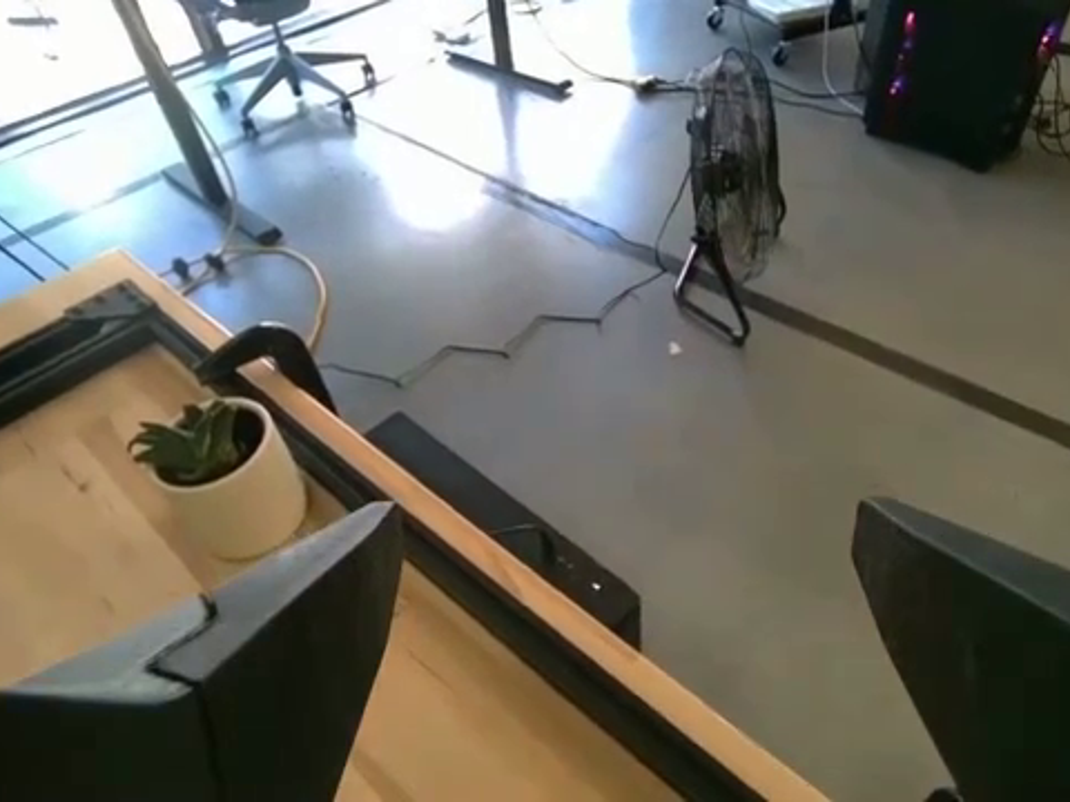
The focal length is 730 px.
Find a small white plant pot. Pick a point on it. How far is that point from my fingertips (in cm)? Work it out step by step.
Where the fingertips would meet: at (643, 523), depth ≈ 10.9 cm
Small white plant pot: at (239, 513), depth ≈ 43.3 cm
Forward = object depth − fingertip depth = 43.3 − 10.9 = 32.4 cm
Right of the fingertips ≈ -21.1 cm
Down from the fingertips ≈ 4.9 cm
Total distance = √(forward² + right² + down²) = √(32.4² + (-21.1)² + 4.9²) = 39.0 cm
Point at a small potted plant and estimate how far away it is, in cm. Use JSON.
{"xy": [226, 471], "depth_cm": 43.4}
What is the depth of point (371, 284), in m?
2.151
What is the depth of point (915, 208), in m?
2.235
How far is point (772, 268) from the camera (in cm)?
206.3
